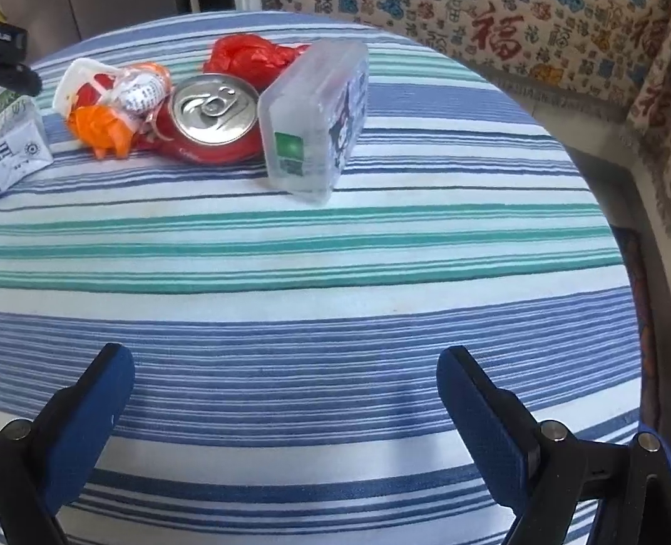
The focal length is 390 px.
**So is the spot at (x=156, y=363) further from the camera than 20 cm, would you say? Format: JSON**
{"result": false}

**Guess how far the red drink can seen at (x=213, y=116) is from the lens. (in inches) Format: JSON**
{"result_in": 7.4}

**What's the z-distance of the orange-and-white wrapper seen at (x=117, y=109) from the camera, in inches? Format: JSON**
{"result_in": 8.1}

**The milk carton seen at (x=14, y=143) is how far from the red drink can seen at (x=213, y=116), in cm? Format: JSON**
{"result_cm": 14.6}

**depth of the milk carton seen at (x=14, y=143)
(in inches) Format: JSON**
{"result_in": 7.1}

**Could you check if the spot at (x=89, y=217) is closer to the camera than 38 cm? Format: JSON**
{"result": true}

